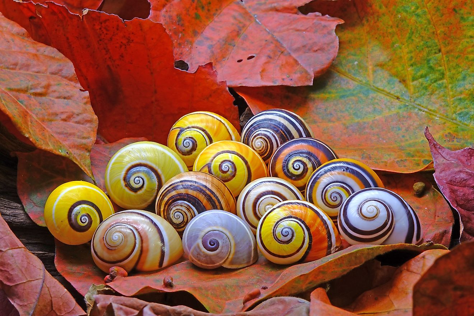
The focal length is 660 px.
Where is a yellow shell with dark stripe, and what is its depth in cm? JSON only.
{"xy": [296, 233], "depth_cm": 19.0}
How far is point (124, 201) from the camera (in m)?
0.21
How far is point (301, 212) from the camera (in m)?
0.19
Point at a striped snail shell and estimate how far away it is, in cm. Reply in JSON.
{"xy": [135, 241], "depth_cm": 19.2}
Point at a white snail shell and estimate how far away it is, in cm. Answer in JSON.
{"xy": [378, 219], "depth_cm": 18.8}
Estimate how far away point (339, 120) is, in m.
0.24
